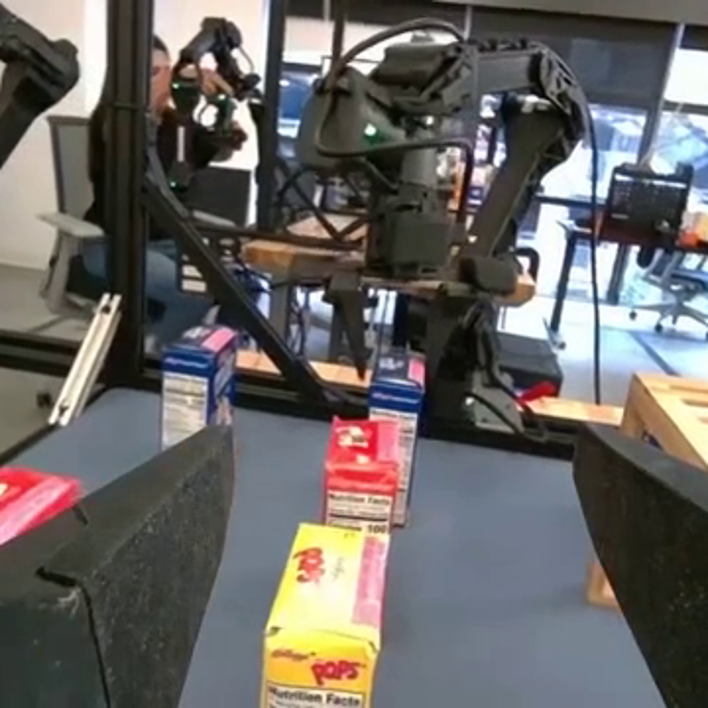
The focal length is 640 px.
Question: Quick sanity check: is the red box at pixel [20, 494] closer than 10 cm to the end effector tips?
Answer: no

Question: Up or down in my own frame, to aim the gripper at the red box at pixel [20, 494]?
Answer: down

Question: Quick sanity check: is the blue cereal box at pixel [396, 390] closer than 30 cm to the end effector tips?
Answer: no

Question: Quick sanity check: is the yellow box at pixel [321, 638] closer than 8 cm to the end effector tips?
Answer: no

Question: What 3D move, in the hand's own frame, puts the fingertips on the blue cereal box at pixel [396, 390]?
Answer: 1.6 cm to the right, 14.3 cm down, 35.1 cm forward

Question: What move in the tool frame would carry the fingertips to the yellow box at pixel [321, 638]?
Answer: 2.4 cm to the left, 12.1 cm down, 8.3 cm forward

